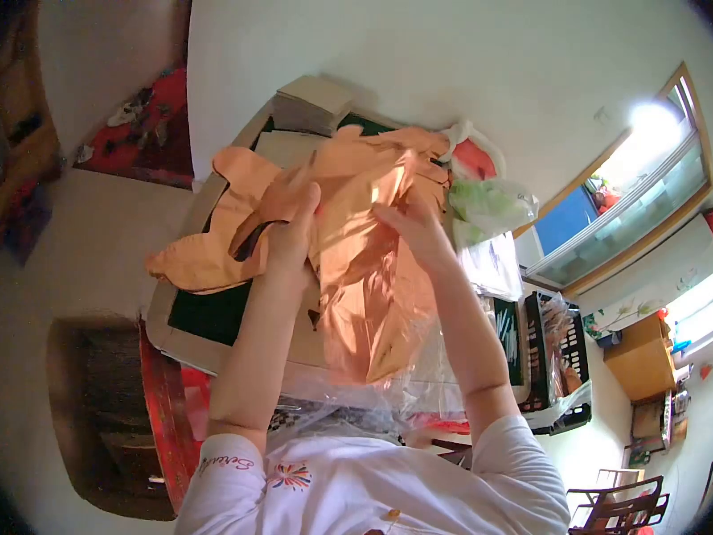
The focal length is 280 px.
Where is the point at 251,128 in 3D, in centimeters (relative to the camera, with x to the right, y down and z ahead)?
(-30.0, -39.5, 66.8)

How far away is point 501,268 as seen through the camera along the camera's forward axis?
728mm

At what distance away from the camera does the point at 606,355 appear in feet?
7.038

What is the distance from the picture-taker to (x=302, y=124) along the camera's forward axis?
0.709 metres

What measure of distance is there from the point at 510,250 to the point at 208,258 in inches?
34.63

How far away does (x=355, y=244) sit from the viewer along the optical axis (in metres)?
0.323

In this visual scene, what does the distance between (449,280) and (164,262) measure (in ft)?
1.607

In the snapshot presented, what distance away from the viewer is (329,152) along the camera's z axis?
1.104 ft

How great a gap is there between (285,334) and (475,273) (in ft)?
1.810

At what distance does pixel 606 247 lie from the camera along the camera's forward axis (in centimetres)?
142.8

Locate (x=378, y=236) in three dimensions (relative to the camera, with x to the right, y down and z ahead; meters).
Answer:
(0.029, -0.039, 0.349)

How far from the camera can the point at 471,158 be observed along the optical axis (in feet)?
2.976

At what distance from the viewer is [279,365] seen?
300 mm

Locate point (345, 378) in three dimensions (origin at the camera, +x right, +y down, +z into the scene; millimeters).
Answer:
(-16, 164, 383)

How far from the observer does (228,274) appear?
46.8 centimetres
